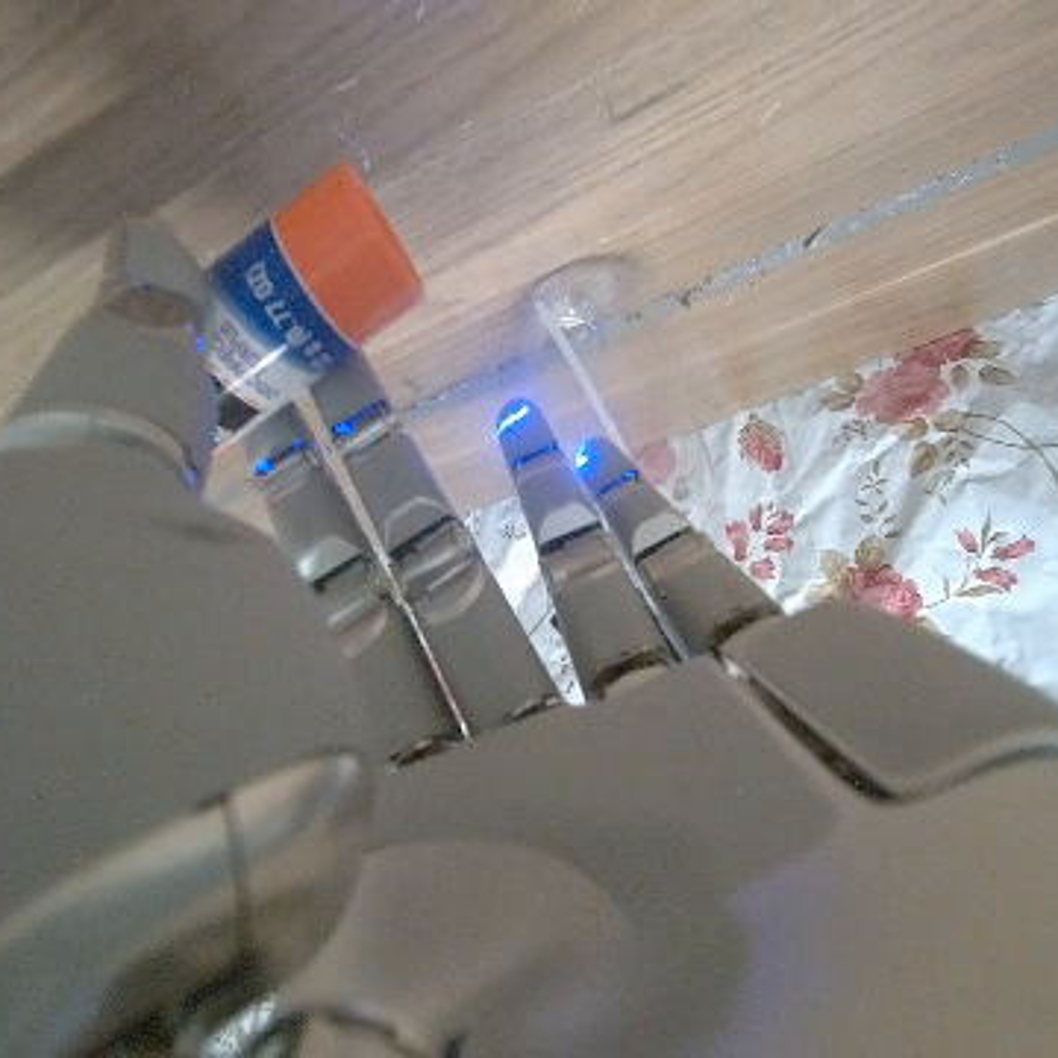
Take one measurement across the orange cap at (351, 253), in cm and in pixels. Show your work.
Physical span ≈ 1.8 cm
Edges: (306, 283), (392, 226)
Span in pixels = √((392 - 306)² + (283 - 226)²) = 103 px
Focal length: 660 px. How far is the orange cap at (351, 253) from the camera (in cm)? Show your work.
Depth = focal length · physical span / span in pixels = 660 · 1.8 / 103 = 11.5 cm
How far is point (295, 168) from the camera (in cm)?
17.7
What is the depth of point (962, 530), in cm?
47.2
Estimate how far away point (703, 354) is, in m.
0.395
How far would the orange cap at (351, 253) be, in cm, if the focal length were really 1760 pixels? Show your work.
Depth = focal length · physical span / span in pixels = 1760 · 1.8 / 103 = 30.8 cm
